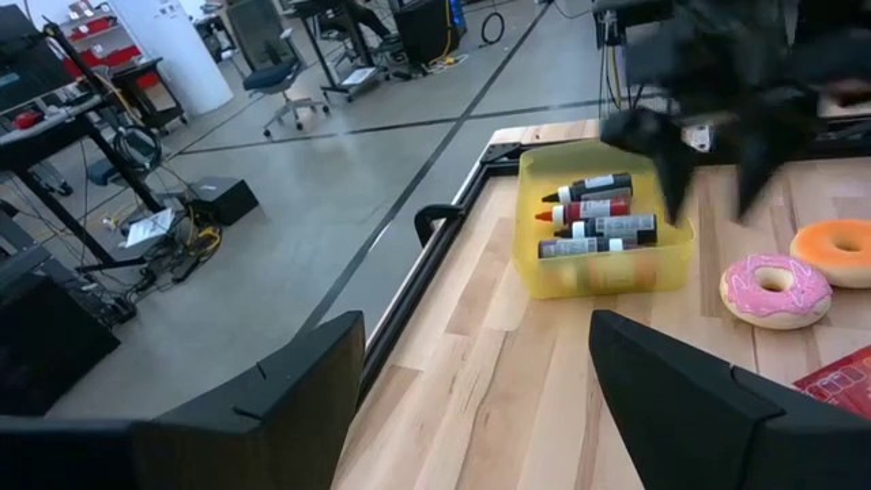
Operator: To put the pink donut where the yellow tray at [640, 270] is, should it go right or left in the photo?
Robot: left
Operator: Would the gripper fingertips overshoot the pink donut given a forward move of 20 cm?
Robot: no
